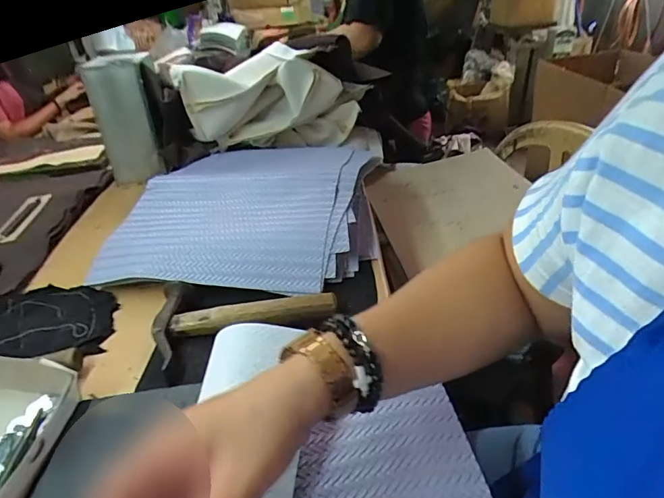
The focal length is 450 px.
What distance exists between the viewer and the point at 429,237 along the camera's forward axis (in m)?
0.798

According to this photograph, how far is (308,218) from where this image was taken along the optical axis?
23.37 inches

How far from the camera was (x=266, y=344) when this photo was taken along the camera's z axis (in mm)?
362

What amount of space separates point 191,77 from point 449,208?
0.509m

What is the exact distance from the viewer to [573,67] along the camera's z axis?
74.65 inches

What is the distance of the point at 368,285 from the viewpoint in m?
0.551

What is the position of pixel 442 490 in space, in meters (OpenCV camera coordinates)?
(0.075, 0.165, 0.305)

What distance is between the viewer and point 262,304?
489mm

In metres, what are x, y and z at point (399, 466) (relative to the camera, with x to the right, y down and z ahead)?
(0.049, 0.157, 0.321)

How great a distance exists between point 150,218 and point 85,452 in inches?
14.44

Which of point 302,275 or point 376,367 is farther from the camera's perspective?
point 302,275

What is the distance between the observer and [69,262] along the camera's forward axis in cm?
74.0

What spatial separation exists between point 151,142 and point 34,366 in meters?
0.523

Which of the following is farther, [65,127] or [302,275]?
[65,127]

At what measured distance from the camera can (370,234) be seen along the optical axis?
2.011ft

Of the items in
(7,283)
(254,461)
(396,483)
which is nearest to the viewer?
(254,461)

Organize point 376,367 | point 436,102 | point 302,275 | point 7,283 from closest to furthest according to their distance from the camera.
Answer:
point 376,367, point 302,275, point 7,283, point 436,102

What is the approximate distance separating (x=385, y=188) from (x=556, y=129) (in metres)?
0.357

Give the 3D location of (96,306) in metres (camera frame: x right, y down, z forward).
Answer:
(-0.290, 0.070, 0.552)

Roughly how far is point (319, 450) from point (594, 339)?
0.715 feet

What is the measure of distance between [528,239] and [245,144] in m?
0.670

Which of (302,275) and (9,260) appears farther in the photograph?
(9,260)

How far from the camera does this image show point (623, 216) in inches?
7.17
